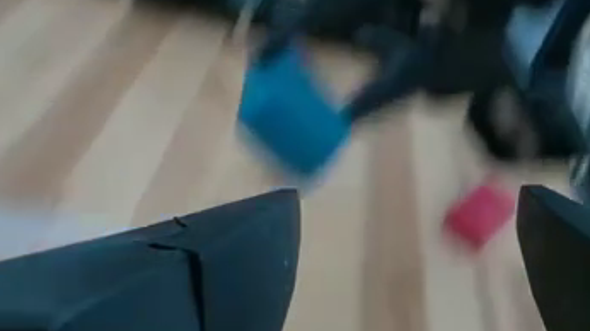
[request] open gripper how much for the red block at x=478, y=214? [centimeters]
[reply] 3.1 centimeters.
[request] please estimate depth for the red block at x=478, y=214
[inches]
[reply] 15.2 inches.
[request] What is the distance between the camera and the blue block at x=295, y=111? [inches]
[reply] 6.3 inches.
